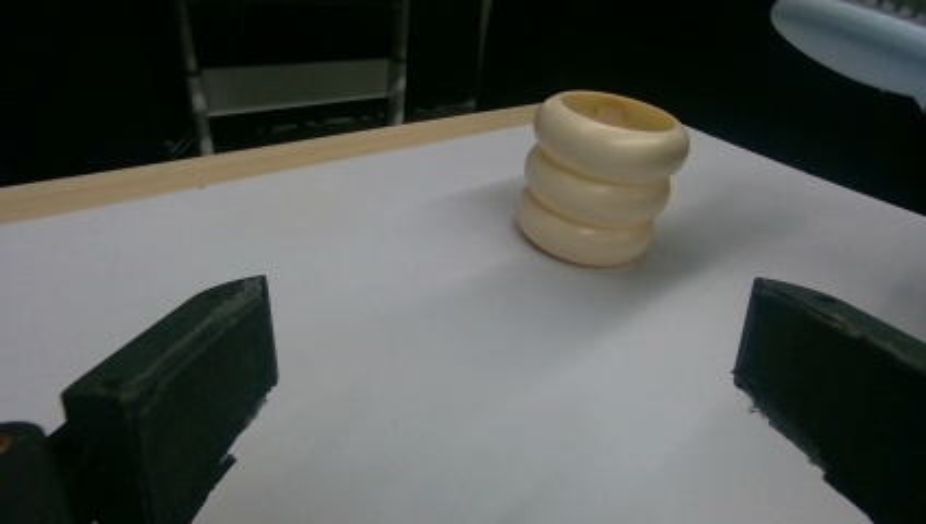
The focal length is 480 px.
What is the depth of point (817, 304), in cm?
7.5
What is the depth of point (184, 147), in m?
1.58
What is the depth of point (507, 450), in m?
0.21
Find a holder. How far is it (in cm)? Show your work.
Pixel: (601, 177)
Edges: (524, 165), (670, 194)
Size in pixels = sqrt((670 - 524)**2 + (194 - 165)**2) = 149 px
True size ~ 9.9 cm
Depth = focal length * true size / size in pixels = 480 * 9.9 / 149 = 31.9 cm
